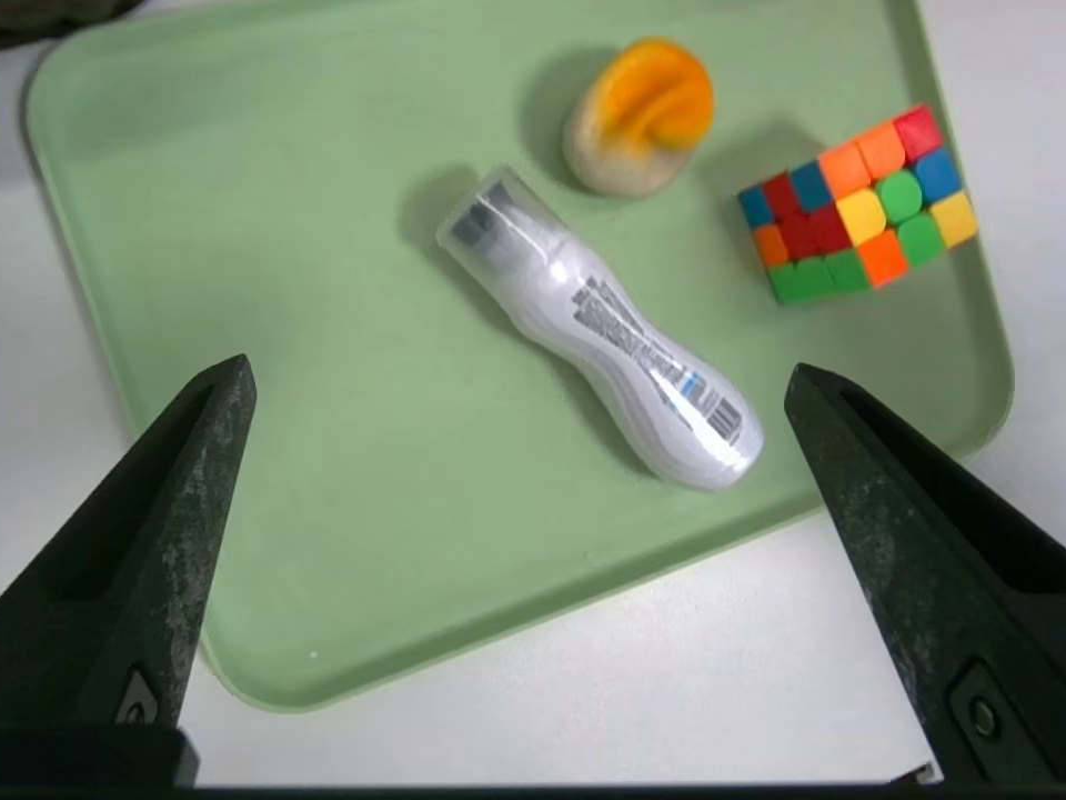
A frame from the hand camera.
A grasp on the small orange-and-cream bun at pixel [642, 116] requires a jaw opening of about 6.2 cm.
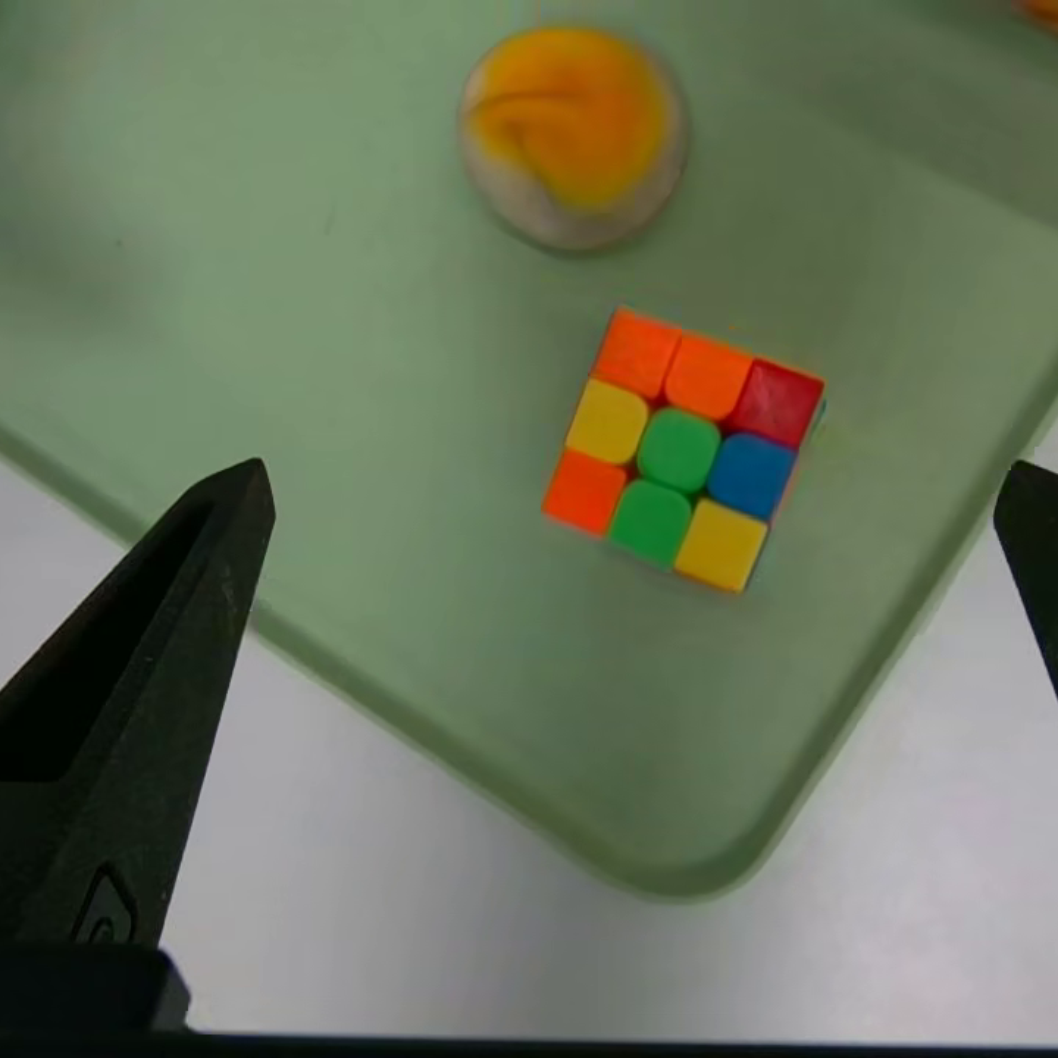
A grasp on the multicoloured cube at pixel [684, 447] requires a jaw opening of about 5.5 cm.
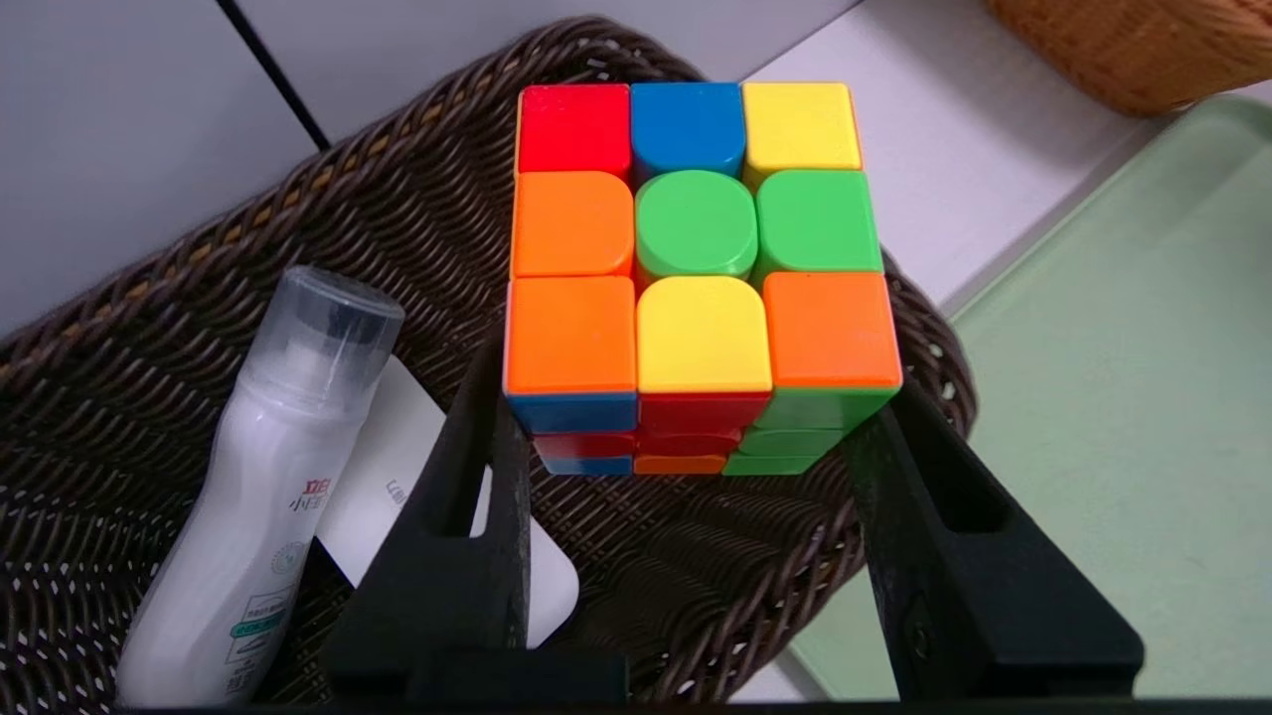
A grasp on the cube at pixel [697, 269] requires a jaw opening of about 1.9 cm.
